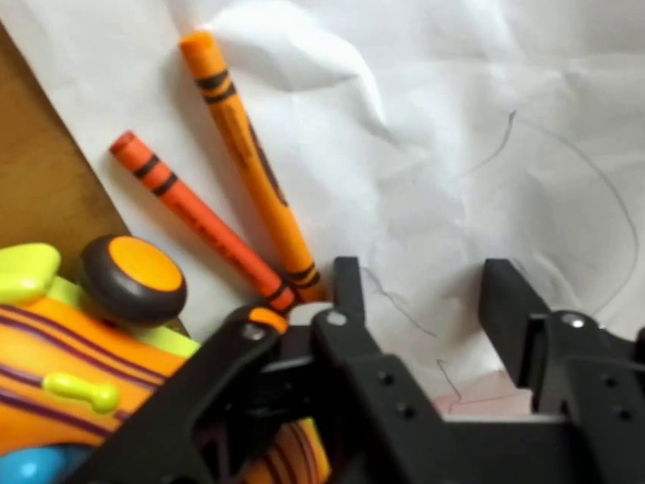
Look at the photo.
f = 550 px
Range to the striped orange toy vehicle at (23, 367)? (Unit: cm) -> About 10.9 cm.
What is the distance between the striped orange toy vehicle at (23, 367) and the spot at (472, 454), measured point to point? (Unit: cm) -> About 8.6 cm.
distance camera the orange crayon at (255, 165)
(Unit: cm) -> About 14.1 cm.
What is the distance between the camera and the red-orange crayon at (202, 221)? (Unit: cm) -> About 14.6 cm.
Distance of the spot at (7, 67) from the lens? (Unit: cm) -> About 12.5 cm.
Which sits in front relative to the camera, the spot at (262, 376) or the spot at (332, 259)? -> The spot at (262, 376).
